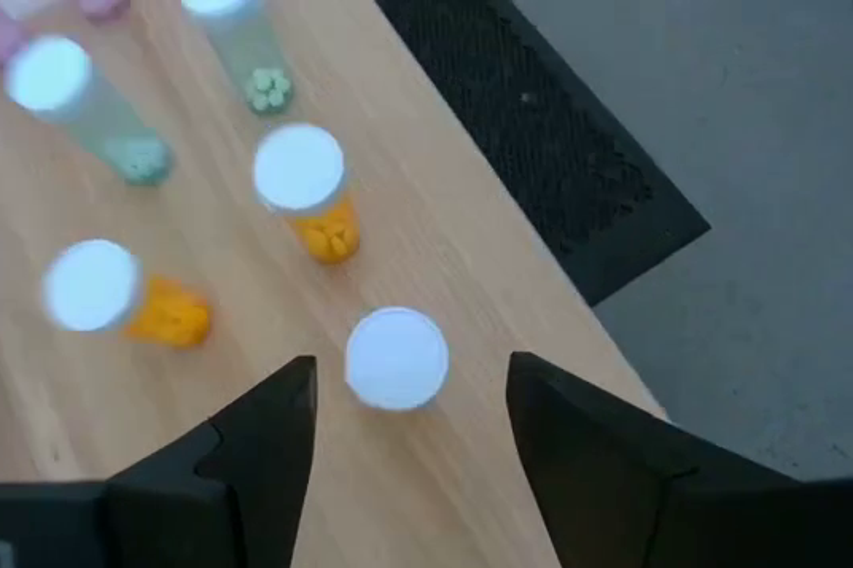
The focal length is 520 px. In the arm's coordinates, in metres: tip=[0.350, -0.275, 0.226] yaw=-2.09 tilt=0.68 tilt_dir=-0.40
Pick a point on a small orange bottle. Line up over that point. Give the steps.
Small orange bottle: at (397, 358)
Going straight down, the gripper lands at: (416, 388)
Offset right in the picture ≈ -0.004 m
Offset up in the picture ≈ 0.008 m
Picture right, in the arm's axes = (cos(yaw), sin(yaw)) = (cos(-2.09), sin(-2.09)) = (-0.496, -0.868)
Picture up, in the arm's axes = (-sin(yaw), cos(yaw)) = (0.868, -0.496)
Move = offset right · picture right + offset up · picture up = -0.004 · (-0.496, -0.868) + 0.008 · (0.868, -0.496) = (0.009, 0.000) m
Target = tip + move = (0.350, -0.275) + (0.009, 0.000) = (0.359, -0.275) m
Distance to move = √(0.009² + 0.000²) = 0.009 m
Lined up to begin with (within 0.02 m)? 0.009 < 0.02, so yes
